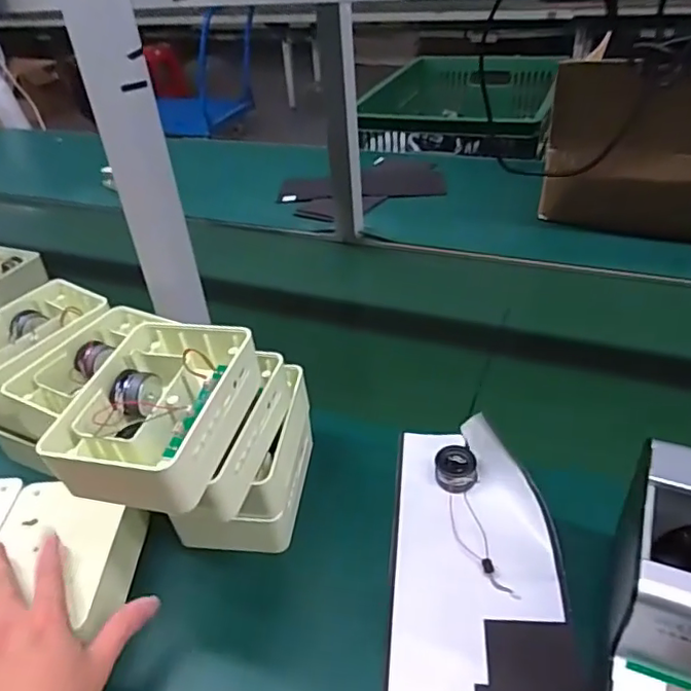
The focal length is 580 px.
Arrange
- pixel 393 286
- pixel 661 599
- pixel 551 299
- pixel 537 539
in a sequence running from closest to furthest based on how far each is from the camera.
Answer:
pixel 661 599, pixel 537 539, pixel 551 299, pixel 393 286

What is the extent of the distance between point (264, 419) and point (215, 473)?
0.08m

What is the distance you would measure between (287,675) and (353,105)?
2.466 feet

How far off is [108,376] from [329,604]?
0.25 m

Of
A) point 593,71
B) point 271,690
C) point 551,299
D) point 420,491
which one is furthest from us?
point 551,299

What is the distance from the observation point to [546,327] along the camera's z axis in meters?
0.99

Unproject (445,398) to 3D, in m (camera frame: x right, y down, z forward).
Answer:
(0.125, 0.066, 0.729)

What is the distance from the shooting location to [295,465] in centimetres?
53.1

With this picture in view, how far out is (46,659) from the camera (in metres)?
0.37

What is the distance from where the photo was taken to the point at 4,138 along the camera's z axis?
1.83m

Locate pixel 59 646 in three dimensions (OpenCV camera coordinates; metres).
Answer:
(-0.186, 0.195, 0.380)

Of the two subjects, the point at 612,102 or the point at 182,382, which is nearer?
the point at 182,382

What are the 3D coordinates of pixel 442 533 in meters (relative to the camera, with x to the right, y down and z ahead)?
(0.084, 0.163, 0.508)

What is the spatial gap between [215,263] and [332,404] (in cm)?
41.4

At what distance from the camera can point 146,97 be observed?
0.51 metres

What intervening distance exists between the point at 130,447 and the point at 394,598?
0.24 m

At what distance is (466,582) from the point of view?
0.47m

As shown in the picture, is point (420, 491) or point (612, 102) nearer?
point (420, 491)

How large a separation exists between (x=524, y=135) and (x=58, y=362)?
1066mm

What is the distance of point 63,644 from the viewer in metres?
0.38

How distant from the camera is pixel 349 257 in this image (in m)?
1.05

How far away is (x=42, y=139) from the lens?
1903 mm

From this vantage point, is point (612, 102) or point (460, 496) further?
point (612, 102)
